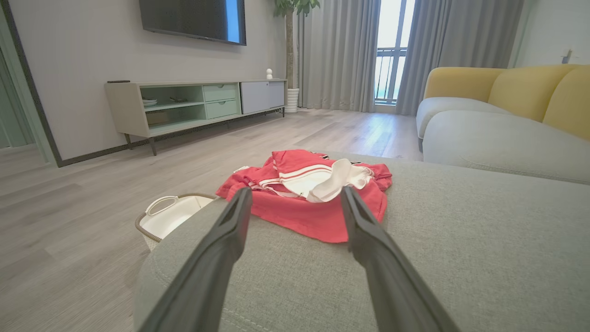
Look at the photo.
| the spot at (x=273, y=61) camera range (meters) | 3.31 |
| farther target (the spot at (x=379, y=94), the spot at (x=260, y=151)) | spot at (x=379, y=94) |
| farther from camera (the spot at (x=458, y=78) vs the spot at (x=75, y=124)) | spot at (x=458, y=78) |
| the spot at (x=199, y=143) observed depth (meters) | 1.97 |
| the spot at (x=392, y=164) camera depth (meters) | 0.47 |
